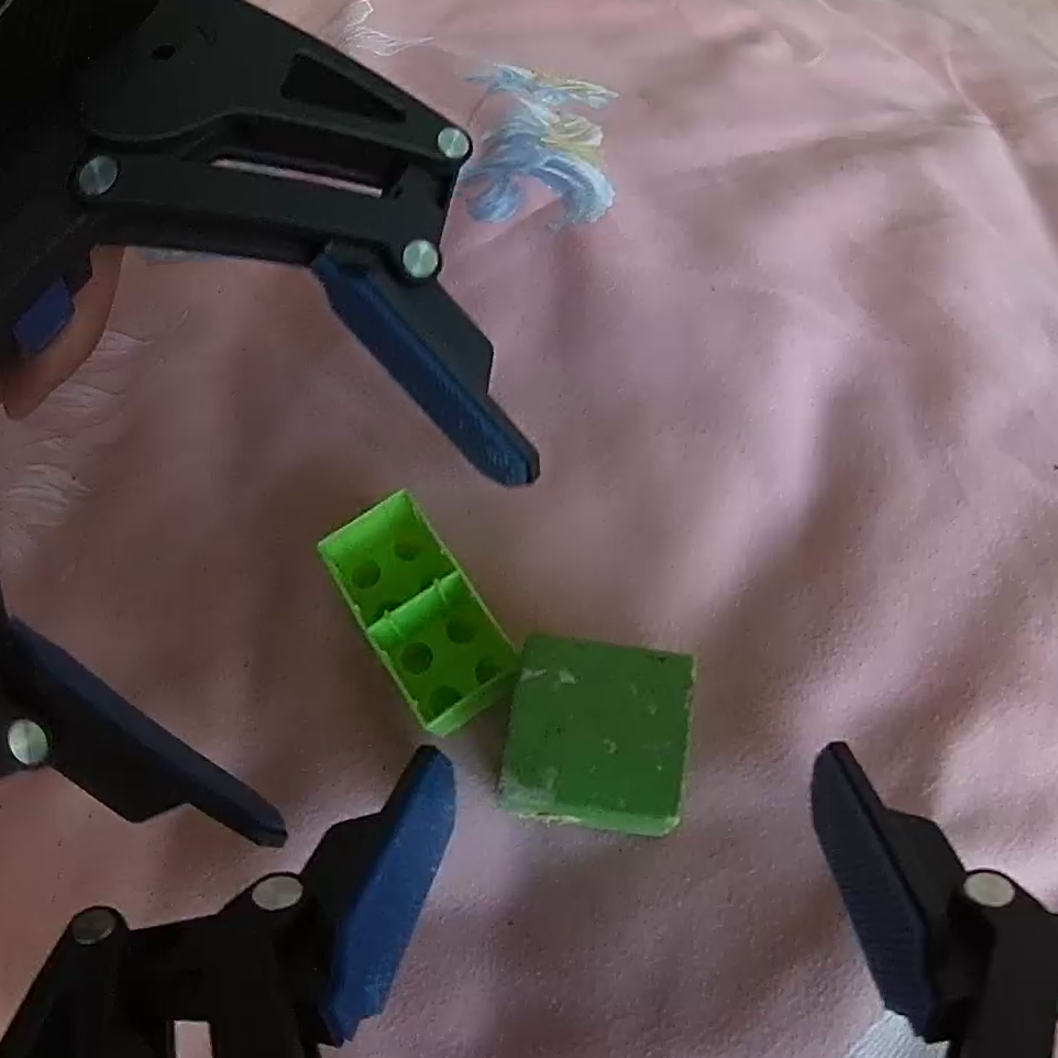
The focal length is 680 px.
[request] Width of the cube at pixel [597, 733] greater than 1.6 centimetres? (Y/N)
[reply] Y.
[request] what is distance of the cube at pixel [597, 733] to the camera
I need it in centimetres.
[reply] I'd say 10.8 centimetres.
